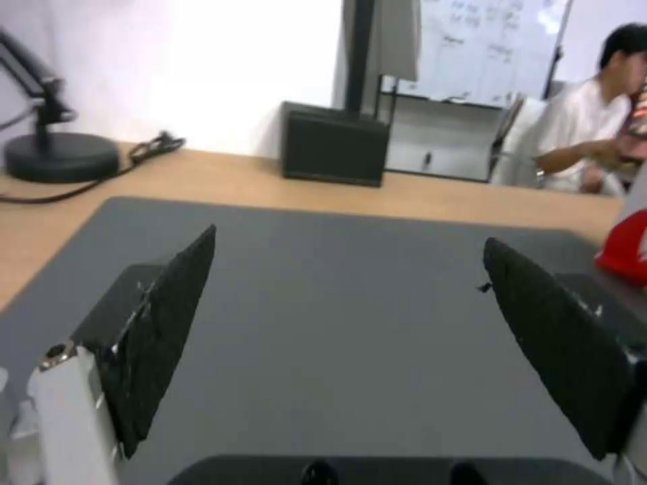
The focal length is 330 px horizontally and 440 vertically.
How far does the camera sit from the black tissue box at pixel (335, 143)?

24.0 inches

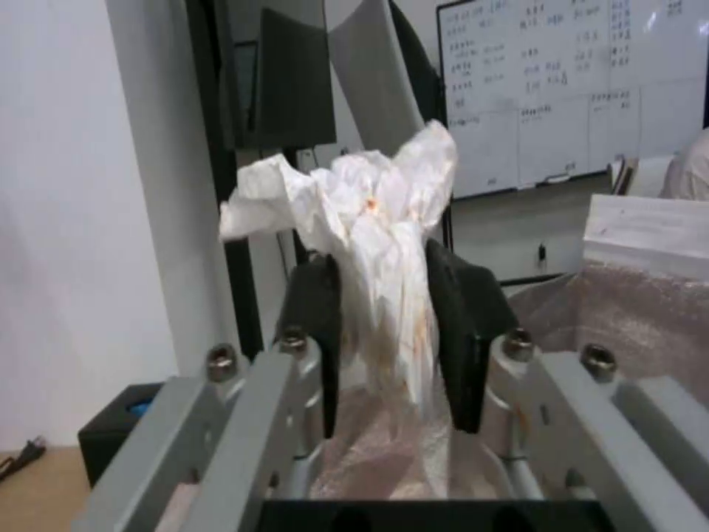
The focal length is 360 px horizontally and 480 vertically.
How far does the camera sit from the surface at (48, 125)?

24.1 inches

